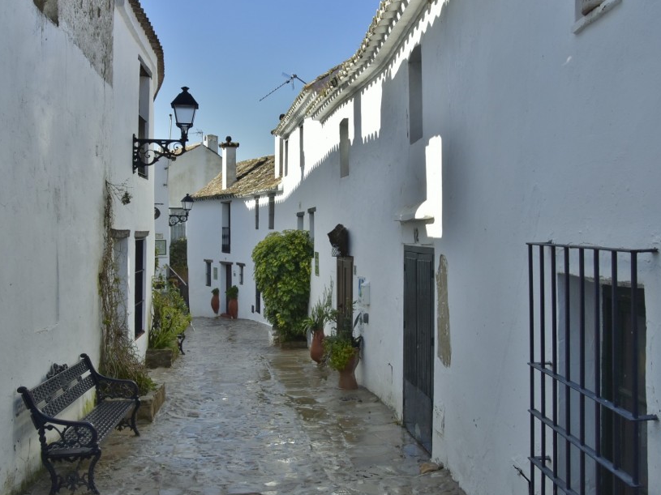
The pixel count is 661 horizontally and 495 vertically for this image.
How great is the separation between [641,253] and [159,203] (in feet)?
87.6

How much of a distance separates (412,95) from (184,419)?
4868mm

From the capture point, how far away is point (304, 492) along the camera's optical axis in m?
6.14

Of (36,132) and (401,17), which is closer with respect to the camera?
(36,132)

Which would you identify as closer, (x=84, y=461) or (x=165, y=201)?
(x=84, y=461)

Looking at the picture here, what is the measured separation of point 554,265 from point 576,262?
0.38ft

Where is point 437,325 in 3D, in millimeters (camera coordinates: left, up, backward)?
(-1031, -749, -6732)

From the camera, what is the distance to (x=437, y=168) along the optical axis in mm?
6890

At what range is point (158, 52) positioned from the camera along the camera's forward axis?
1266 centimetres

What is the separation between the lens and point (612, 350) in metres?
3.34

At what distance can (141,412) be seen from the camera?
8384 millimetres

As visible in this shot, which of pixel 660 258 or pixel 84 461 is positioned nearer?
pixel 660 258

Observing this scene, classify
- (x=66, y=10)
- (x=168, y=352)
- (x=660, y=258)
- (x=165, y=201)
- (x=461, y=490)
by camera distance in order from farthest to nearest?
(x=165, y=201) → (x=168, y=352) → (x=66, y=10) → (x=461, y=490) → (x=660, y=258)

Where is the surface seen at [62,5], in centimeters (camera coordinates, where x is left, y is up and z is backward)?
(264, 239, -698)

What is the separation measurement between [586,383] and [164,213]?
28762 mm

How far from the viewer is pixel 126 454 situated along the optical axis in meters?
7.23

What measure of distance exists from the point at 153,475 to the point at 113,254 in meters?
3.56

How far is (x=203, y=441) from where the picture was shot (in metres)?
7.81

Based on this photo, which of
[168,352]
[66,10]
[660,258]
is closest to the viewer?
[660,258]

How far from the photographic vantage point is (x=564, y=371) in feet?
12.9

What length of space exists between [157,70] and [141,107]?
54.4 inches

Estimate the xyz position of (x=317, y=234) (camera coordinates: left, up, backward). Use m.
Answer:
(0.28, 0.28, -15.10)

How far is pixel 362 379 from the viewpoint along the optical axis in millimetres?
10786
